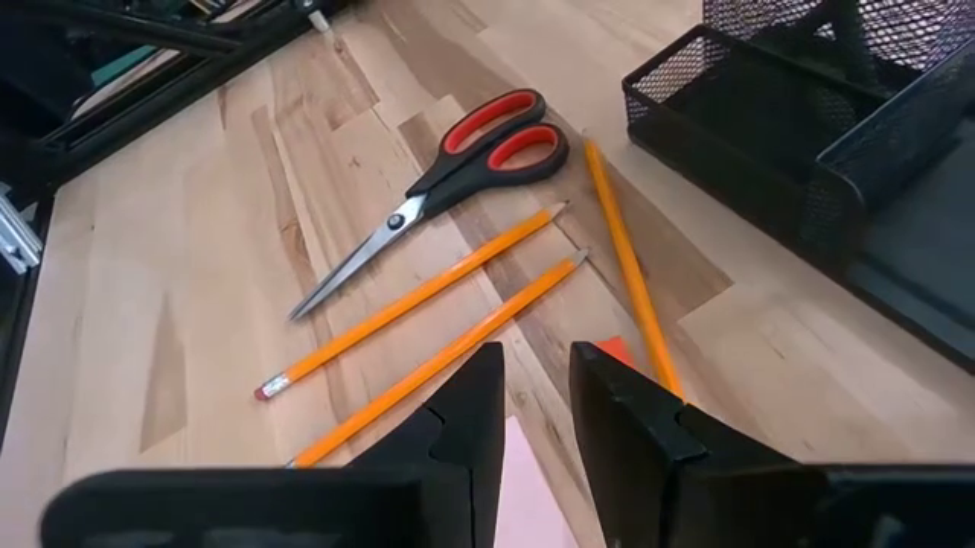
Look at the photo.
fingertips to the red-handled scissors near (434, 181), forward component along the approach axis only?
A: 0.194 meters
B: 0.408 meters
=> A: 0.194 meters
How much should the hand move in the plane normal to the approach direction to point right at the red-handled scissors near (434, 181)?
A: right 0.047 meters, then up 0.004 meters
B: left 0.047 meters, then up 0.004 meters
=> B: left 0.047 meters, then up 0.004 meters
